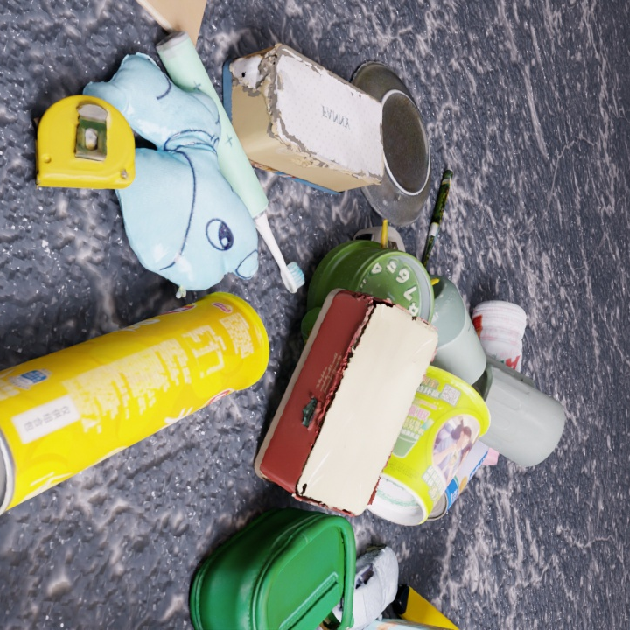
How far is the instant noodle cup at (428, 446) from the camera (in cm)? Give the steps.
Opposite edges: (462, 379), (393, 523)
True size ≈ 15.1 cm
Apparent size = sqrt((462 - 393)^2 + (523 - 379)^2) = 160 px
Focal length ≈ 800 px
Distance from the camera = focal length * true size / apparent size = 800 * 15.1 / 160 = 75.5 cm
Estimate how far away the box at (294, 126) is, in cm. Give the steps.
Opposite edges: (226, 106), (382, 106)
True size ≈ 13.7 cm
Apparent size = 382 - 226 = 156 px
Distance from the camera = focal length * true size / apparent size = 800 * 13.7 / 156 = 70.3 cm
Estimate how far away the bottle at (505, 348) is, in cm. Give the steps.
Opposite edges: (496, 299), (496, 464)
True size ≈ 20.1 cm
Apparent size = 464 - 299 = 165 px
Distance from the camera = focal length * true size / apparent size = 800 * 20.1 / 165 = 97.5 cm
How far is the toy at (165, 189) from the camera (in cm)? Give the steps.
Opposite edges: (133, 54), (209, 288)
True size ≈ 17.0 cm
Apparent size = sqrt((209 - 133)^2 + (288 - 54)^2) = 246 px
Distance from the camera = focal length * true size / apparent size = 800 * 17.0 / 246 = 55.3 cm
